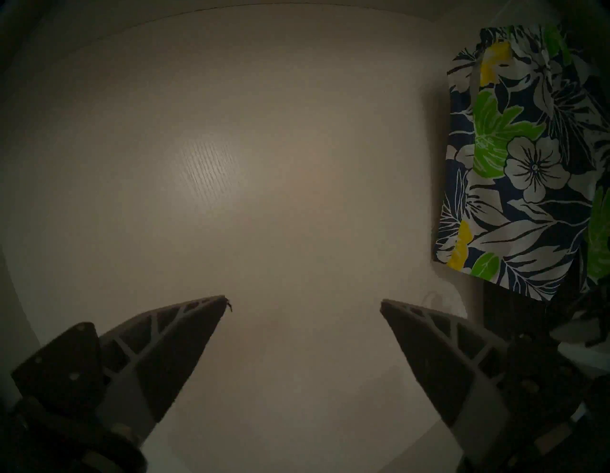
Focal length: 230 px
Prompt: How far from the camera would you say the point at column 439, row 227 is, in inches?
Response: 16.6 in.

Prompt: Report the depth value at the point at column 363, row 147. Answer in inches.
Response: 14.4 in.

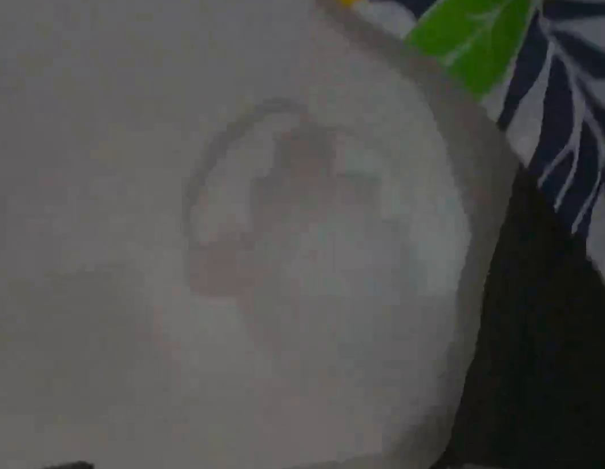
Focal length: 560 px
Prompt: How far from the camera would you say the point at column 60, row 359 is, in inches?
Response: 16.1 in.

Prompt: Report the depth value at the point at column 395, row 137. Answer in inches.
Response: 12.6 in.

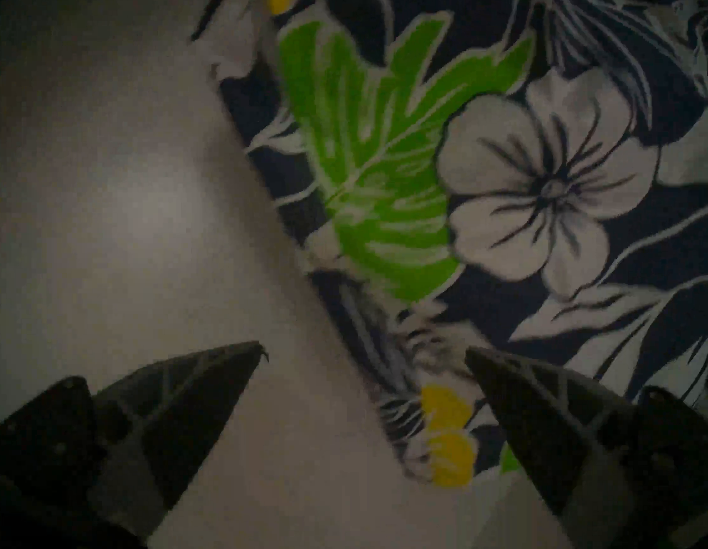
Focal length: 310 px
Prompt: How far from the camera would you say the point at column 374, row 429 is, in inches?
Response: 14.9 in.

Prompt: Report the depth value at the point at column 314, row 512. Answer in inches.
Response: 13.4 in.

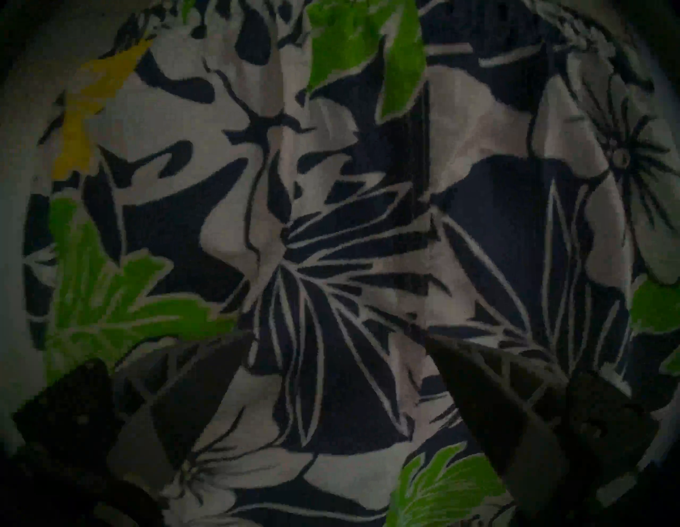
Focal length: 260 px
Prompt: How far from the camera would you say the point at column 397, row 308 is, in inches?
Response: 5.1 in.

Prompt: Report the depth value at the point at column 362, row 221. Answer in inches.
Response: 4.9 in.

